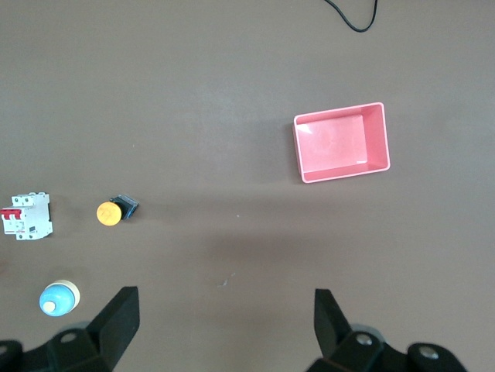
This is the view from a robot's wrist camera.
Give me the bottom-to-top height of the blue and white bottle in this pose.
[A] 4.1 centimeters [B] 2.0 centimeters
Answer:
A
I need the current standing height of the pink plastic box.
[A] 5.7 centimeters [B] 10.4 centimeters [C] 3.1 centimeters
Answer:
A
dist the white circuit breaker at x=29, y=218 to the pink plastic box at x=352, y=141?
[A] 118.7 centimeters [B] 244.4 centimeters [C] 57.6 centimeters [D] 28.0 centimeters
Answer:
C
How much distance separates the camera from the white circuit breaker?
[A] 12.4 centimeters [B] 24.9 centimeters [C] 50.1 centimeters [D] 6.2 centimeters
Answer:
C
